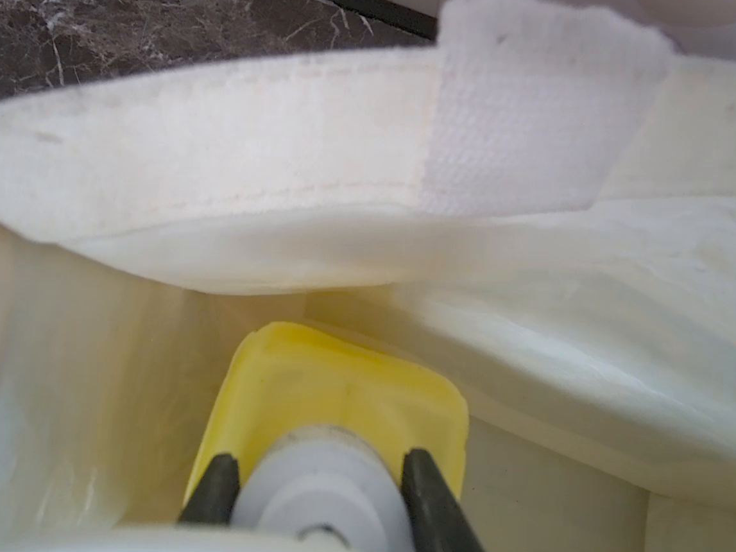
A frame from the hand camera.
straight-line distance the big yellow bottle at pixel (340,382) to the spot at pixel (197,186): 0.06 meters
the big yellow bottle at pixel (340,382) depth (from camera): 0.12 meters
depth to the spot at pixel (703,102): 0.08 meters
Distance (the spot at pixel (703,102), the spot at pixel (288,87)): 0.07 meters
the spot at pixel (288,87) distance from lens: 0.06 meters
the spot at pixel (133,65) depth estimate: 0.34 meters
